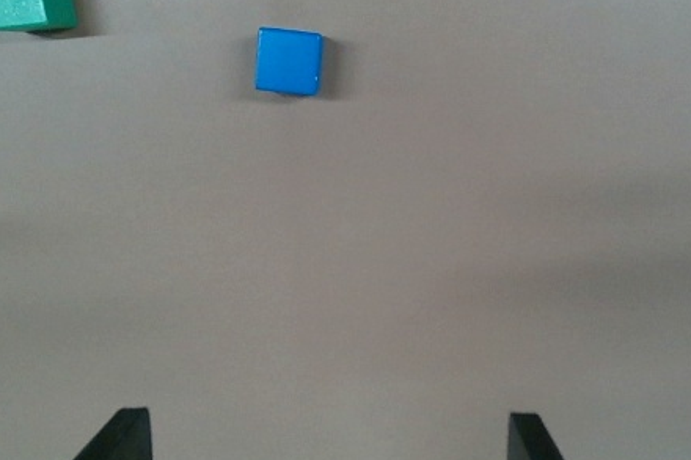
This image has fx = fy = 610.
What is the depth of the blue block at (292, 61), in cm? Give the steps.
Actual size ≈ 5.0 cm
Endpoints: (256, 59), (319, 63)
Apparent size = √((319 − 256)² + (63 − 59)²) = 63 px
Depth = focal length × actual size ÷ apparent size = 610 × 5.0 ÷ 63 = 48.4 cm
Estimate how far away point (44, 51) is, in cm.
52.8
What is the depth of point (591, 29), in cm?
52.6
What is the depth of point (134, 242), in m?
0.57
